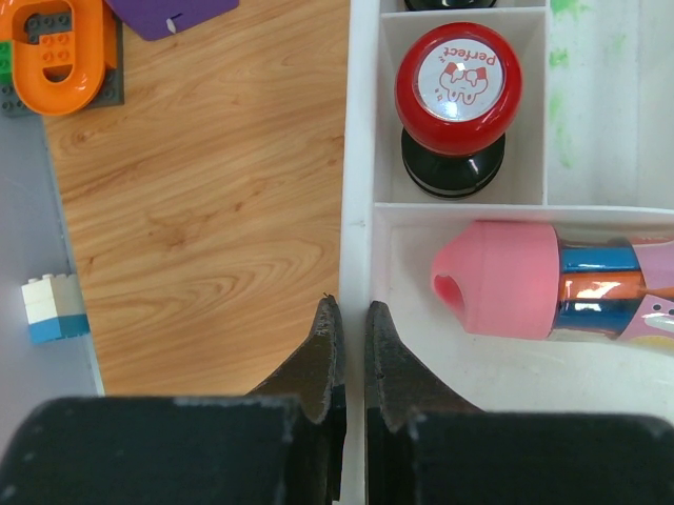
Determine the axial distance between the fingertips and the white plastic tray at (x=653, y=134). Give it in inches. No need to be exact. ~3 in
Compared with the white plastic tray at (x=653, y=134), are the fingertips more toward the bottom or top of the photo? Bottom
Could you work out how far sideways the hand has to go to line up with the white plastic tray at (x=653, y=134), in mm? Right by 115 mm
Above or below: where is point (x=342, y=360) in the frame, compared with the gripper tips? Below
